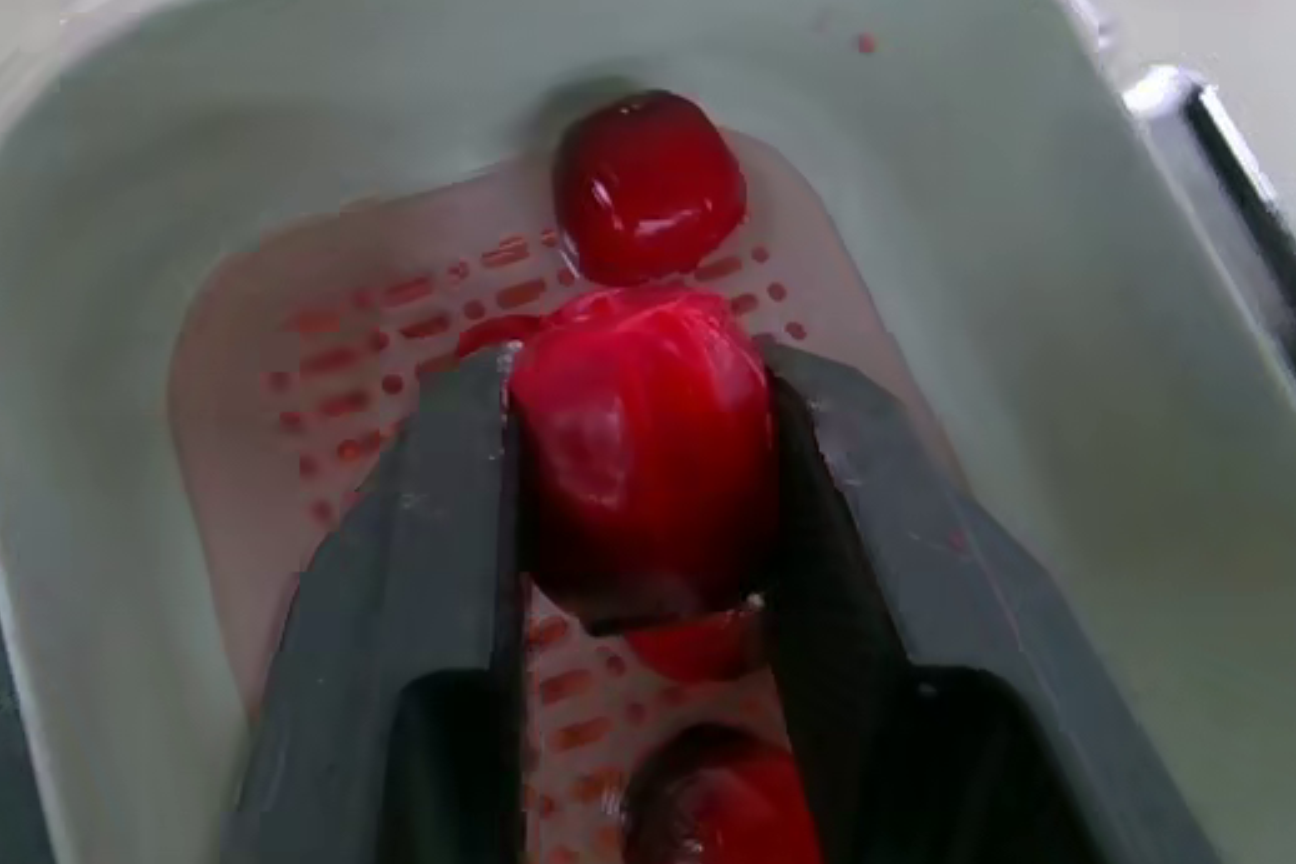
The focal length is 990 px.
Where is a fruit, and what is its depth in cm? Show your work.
Location: (648, 181)
Edge pixels: (562, 231), (727, 148)
Span in the image = √((727 - 562)² + (231 - 148)²) = 185 px
Physical span ≈ 3.1 cm
Depth = focal length · physical span / span in the image = 990 · 3.1 / 185 = 16.6 cm
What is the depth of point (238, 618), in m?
0.15
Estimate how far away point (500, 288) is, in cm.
17.2
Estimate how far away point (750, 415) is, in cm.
7.9
